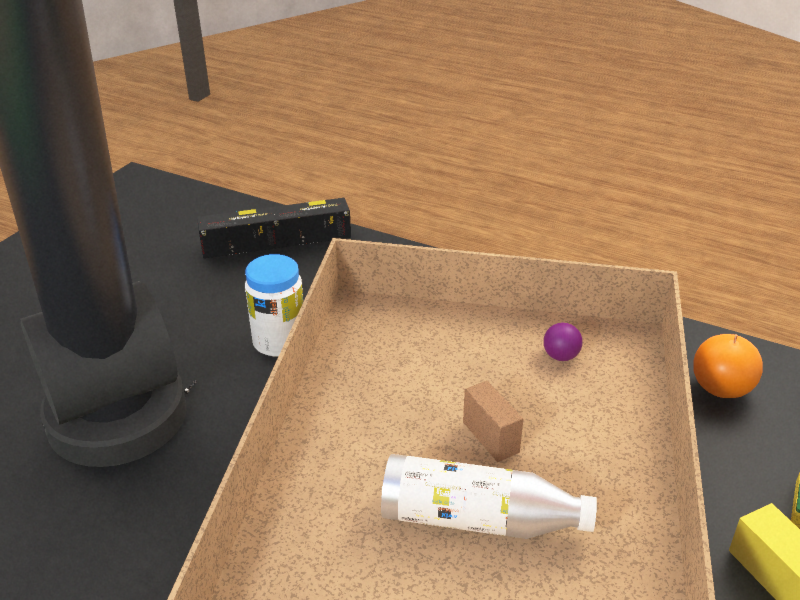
<question>Tell me how far into the scene the ball @ column 562, row 341 sits, measured from the camera.</question>
<answer>Approx. 95.0 centimetres</answer>
<question>What's the camera depth reading for the bottle @ column 480, row 498?</question>
<answer>Approx. 75.5 centimetres</answer>
<question>What distance is the box @ column 274, row 227 from the camera at?</question>
<answer>Approx. 114.9 centimetres</answer>
<question>Is pixel column 468, row 499 at a shallower depth than pixel column 749, row 357?</question>
<answer>Yes</answer>
